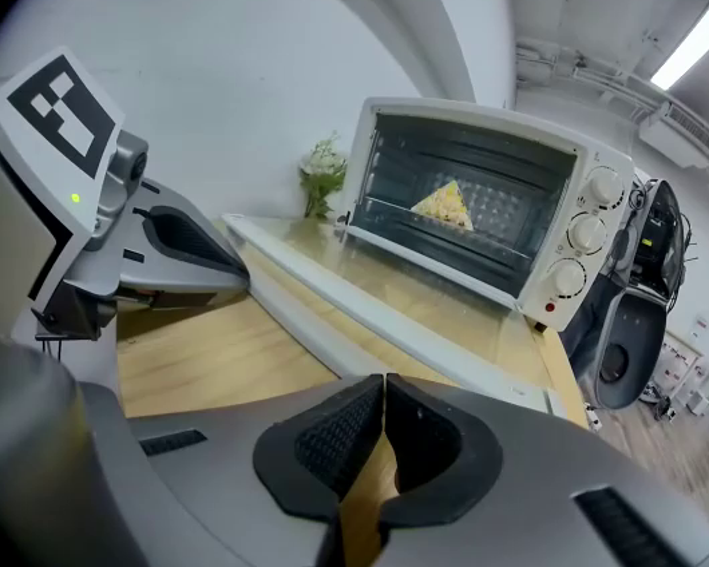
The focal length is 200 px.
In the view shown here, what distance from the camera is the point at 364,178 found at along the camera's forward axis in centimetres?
35.0

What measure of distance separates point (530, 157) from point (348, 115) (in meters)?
0.49

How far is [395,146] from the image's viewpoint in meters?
0.31

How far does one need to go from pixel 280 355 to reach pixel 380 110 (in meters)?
0.38

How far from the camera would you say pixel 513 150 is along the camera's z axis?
0.19 metres

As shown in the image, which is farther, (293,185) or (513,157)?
(293,185)

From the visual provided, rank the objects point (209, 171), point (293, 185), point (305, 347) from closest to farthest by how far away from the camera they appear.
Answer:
point (305, 347)
point (209, 171)
point (293, 185)

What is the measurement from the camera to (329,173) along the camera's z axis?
454 mm

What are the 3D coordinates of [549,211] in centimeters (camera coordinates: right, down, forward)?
(25.2, -9.4, 18.4)

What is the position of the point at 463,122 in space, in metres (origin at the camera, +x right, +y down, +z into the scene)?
(0.146, -0.227, 0.209)

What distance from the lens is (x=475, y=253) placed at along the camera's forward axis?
27.3cm

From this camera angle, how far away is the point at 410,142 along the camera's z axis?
287 millimetres

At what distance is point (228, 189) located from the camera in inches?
14.10

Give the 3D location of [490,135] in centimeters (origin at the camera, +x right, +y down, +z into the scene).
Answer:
(18.3, -20.7, 20.3)

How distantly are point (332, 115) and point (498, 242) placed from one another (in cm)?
50.2

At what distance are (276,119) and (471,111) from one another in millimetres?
378

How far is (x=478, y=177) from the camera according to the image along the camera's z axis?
0.24m

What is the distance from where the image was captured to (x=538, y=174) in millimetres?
179

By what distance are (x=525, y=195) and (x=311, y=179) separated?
17.65 inches

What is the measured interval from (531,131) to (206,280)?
14.53 inches

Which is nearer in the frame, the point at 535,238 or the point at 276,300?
the point at 276,300

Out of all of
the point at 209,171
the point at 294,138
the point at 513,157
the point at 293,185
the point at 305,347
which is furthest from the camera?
the point at 293,185

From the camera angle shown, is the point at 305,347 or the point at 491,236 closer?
the point at 305,347
